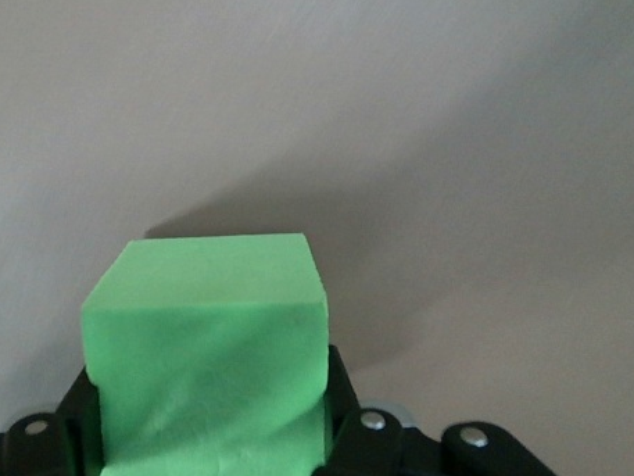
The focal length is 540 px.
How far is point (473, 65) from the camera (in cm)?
17.7
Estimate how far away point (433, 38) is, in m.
0.176
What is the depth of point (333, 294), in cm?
18.8
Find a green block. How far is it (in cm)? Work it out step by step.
Location: (204, 329)
Opposite edges: (88, 368), (326, 368)
Size in the image = 326 - 88 = 238 px
Real size ≈ 5.4 cm
Depth = focal length * real size / size in the image = 540 * 5.4 / 238 = 12.3 cm
